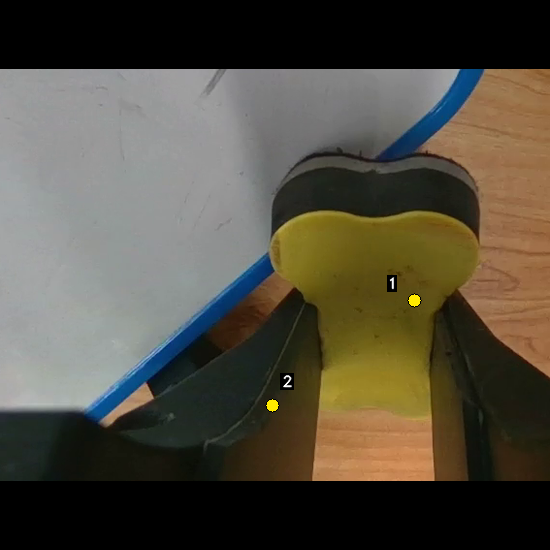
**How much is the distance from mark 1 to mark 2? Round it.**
About 5 centimetres, straight-line.

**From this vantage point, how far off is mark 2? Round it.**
Around 8 centimetres.

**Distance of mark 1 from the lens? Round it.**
About 12 centimetres from the camera.

